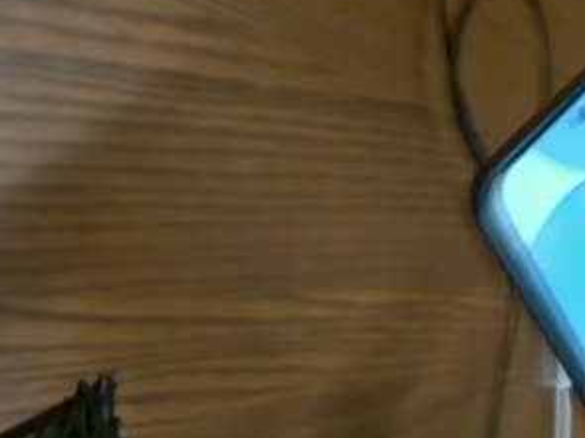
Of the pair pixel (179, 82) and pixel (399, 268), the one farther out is pixel (399, 268).
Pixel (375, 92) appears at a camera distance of 37 cm.
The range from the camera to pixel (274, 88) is 32 cm.
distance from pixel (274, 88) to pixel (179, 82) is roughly 5 cm
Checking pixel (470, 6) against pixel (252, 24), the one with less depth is pixel (252, 24).
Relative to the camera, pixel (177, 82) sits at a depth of 28 cm.
